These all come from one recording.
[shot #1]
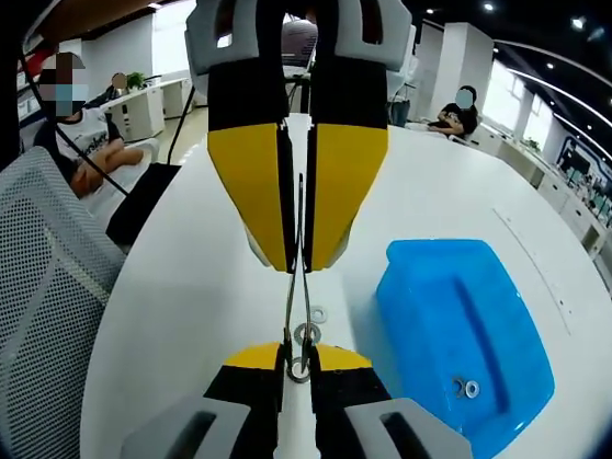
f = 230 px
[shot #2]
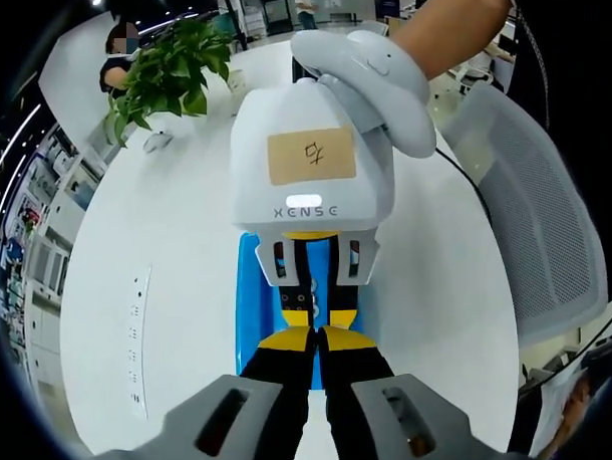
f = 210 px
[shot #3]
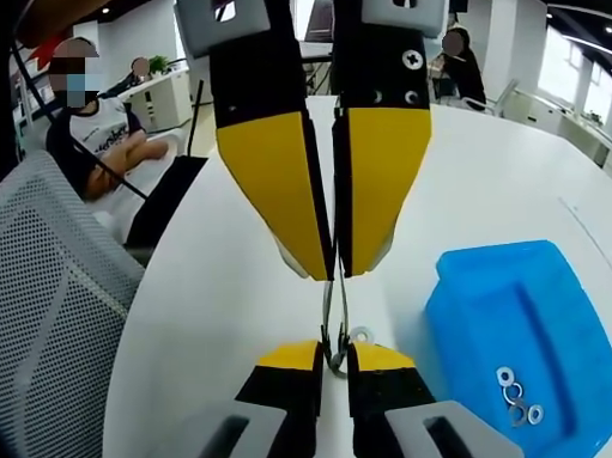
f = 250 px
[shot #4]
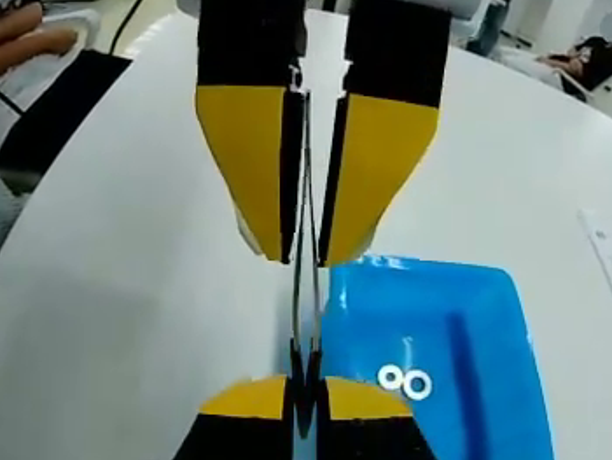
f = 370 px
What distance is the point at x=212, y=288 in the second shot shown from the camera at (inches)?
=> ~10.5 inches.
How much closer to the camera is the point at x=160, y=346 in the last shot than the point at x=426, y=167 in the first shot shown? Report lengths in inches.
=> 9.4 inches.
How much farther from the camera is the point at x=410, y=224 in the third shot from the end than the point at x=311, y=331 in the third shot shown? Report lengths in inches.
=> 4.1 inches.
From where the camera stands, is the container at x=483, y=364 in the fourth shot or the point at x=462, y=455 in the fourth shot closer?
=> The point at x=462, y=455 in the fourth shot.
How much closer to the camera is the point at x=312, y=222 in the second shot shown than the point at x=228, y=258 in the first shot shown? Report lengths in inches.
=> 5.5 inches.
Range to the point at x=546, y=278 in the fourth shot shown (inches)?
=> ~11.5 inches.
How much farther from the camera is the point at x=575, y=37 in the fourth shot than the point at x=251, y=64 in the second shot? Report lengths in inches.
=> 75.9 inches.
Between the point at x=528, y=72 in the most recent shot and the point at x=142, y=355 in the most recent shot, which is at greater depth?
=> The point at x=528, y=72 in the most recent shot.
